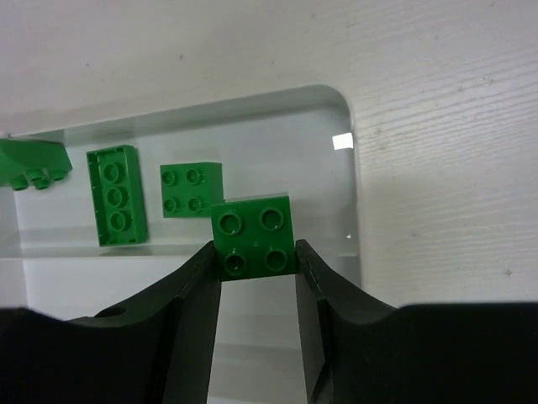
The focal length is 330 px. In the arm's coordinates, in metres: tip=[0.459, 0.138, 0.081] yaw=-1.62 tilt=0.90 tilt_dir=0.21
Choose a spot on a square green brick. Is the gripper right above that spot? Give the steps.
Square green brick: at (254, 236)
Where the gripper would land: (259, 247)
Gap right in the picture ≈ 0.004 m
Gap up in the picture ≈ 0.007 m
Picture right, in the arm's axes = (cos(yaw), sin(yaw)) = (cos(-1.62), sin(-1.62)) = (-0.049, -0.999)
Picture up, in the arm's axes = (-sin(yaw), cos(yaw)) = (0.999, -0.049)
Move = gap right * picture right + gap up * picture up = 0.004 * (-0.049, -0.999) + 0.007 * (0.999, -0.049) = (0.007, -0.004) m
Goal = tip + move = (0.459, 0.138) + (0.007, -0.004) = (0.466, 0.134) m
Length of the move = sqrt(0.007^2 + (-0.004)^2) = 0.008 m
Lined up (within 0.02 m)? 0.008 < 0.02, so yes
